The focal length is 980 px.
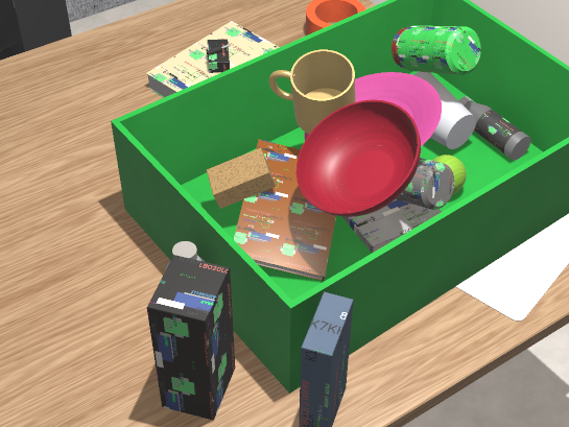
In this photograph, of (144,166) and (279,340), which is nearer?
(279,340)

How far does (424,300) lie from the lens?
1311 millimetres

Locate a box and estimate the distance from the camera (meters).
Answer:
(325, 365), 1.069 meters

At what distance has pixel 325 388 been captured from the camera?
43.31 inches

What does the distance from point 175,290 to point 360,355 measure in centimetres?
29.9

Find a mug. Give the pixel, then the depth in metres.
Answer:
(319,84), 1.433 metres

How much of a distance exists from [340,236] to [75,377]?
41.6 cm

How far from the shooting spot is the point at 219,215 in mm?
1437

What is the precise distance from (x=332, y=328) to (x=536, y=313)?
37.5cm

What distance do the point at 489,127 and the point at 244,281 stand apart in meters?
0.55

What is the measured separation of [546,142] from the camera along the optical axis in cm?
152.0

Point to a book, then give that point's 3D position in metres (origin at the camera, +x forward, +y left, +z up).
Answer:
(285, 221), at (1.372, -0.002, -0.012)

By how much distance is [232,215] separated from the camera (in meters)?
1.44

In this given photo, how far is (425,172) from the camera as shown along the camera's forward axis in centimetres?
133.7

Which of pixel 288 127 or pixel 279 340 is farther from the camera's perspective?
pixel 288 127

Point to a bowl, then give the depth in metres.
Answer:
(359, 159), 1.328 metres

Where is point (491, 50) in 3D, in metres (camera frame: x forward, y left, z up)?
(1.533, -0.327, 0.258)

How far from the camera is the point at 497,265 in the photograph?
137.5 cm

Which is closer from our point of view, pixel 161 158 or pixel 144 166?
pixel 144 166

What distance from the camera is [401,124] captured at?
4.255ft

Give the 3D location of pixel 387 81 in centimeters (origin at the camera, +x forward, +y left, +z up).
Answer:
(143.6, -15.2, 19.4)
